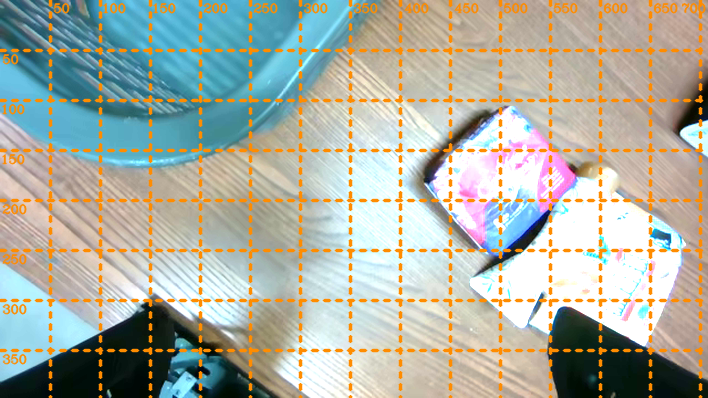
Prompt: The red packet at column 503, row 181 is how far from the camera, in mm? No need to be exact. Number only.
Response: 383

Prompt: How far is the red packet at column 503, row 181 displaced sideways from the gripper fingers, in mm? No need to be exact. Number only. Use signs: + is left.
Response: -158

